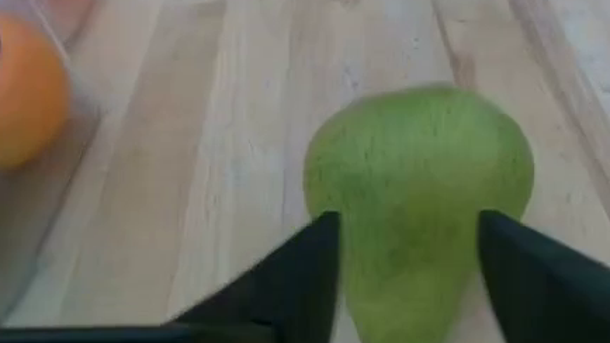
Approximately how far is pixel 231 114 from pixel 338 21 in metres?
0.097

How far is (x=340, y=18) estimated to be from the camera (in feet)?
0.969

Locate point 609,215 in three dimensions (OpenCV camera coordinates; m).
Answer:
(0.131, 0.020, 0.181)

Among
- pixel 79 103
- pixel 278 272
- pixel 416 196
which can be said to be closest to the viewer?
pixel 278 272

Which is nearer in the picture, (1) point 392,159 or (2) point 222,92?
(1) point 392,159

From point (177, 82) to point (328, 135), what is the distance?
0.164 meters

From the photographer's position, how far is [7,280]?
8.76 inches

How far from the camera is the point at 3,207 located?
24.9 centimetres

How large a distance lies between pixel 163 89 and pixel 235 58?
0.046 meters

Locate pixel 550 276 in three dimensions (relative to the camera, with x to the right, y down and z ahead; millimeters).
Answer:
(39, 17, 69)

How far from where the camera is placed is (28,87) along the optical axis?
23.0cm

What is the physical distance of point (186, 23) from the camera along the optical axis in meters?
0.321

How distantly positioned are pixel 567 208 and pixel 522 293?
13.1 cm

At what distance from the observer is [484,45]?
0.838ft

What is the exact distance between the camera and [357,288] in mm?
144

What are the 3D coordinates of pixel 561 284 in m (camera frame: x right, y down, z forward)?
(0.039, 0.017, 0.066)

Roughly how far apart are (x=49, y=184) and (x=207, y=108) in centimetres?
8.7

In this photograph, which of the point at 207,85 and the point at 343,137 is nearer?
the point at 343,137

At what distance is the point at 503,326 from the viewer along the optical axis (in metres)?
0.089

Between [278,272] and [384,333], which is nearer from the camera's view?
[278,272]

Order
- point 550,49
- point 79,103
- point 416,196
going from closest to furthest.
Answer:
point 416,196, point 550,49, point 79,103

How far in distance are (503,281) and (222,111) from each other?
203 millimetres

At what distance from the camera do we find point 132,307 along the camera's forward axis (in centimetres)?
20.2
